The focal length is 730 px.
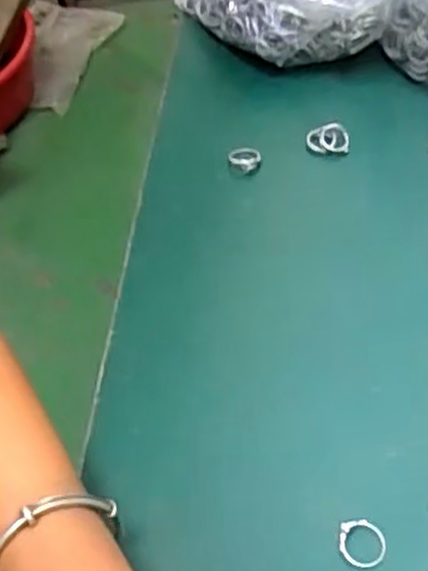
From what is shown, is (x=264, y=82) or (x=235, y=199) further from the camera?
(x=264, y=82)

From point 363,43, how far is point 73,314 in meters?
0.878

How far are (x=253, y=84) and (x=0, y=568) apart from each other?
1.248 ft

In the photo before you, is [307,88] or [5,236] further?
[5,236]

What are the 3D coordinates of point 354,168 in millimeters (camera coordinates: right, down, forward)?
(91, -76, 482)

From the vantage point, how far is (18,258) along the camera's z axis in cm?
139.8

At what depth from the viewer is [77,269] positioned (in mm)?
1366

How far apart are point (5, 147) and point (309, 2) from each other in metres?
1.170

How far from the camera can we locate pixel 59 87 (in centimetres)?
162.9

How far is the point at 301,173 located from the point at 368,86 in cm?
9.4

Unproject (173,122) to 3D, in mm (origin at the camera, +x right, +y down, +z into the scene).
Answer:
(-29, -115, 528)

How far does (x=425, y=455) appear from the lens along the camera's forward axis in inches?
14.23

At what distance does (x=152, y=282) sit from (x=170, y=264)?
1.7 cm

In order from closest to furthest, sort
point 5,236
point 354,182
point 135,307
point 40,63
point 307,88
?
point 135,307
point 354,182
point 307,88
point 5,236
point 40,63

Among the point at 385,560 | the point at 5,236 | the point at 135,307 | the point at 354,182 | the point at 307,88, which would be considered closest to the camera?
the point at 385,560

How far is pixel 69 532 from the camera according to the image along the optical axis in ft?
0.964

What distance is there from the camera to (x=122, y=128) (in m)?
1.554

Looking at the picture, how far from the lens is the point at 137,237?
46.1 cm

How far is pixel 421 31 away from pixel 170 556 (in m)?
0.382

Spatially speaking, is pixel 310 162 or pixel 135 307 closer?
pixel 135 307

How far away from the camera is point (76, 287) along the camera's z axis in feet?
4.400

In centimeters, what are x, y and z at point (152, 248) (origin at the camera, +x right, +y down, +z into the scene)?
(-3.8, -2.3, 45.5)

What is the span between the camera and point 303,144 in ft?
1.640
